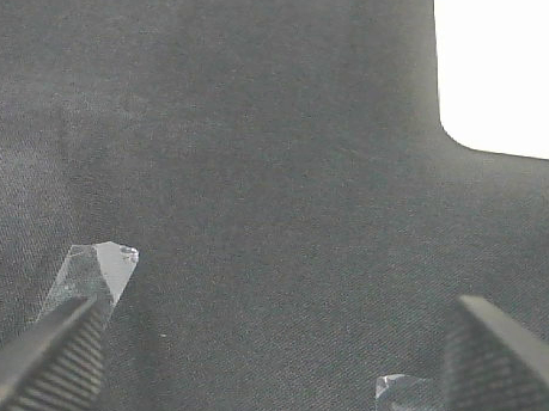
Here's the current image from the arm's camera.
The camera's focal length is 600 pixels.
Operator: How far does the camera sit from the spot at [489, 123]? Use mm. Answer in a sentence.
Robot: The camera sees the spot at [489, 123] at a depth of 449 mm.
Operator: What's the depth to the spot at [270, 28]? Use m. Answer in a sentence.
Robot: Relative to the camera, the spot at [270, 28] sits at a depth of 0.536 m.
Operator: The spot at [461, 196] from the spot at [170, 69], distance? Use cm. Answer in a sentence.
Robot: A string stretched from the spot at [461, 196] to the spot at [170, 69] would measure 25.7 cm.
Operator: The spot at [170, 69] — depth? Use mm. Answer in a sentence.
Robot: The z-distance from the camera to the spot at [170, 69] is 502 mm.
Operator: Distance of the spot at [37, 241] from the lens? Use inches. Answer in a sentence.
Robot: The camera sees the spot at [37, 241] at a depth of 15.9 in.
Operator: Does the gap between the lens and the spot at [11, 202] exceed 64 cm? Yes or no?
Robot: No
